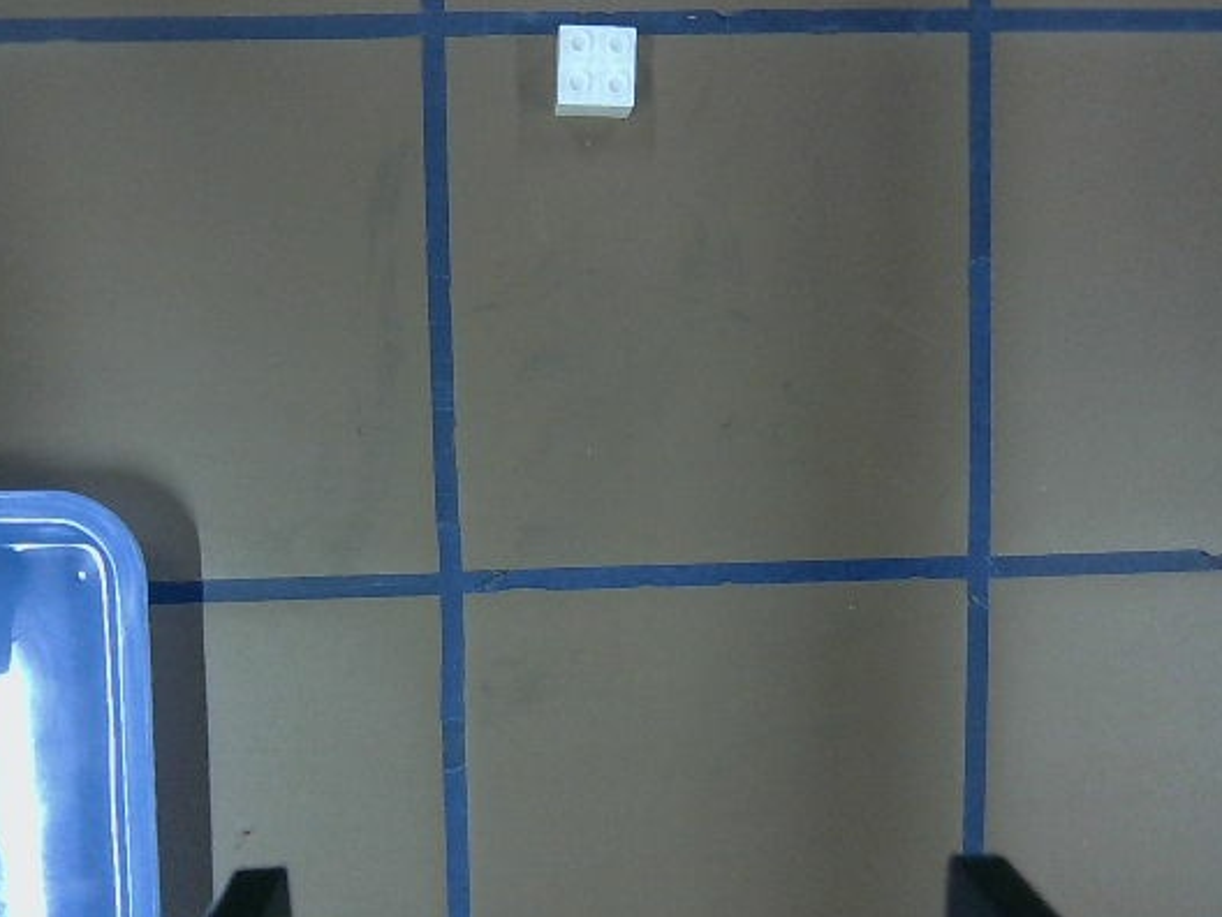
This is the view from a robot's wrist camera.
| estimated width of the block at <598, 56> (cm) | 3.1 |
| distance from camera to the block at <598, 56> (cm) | 44.0 |
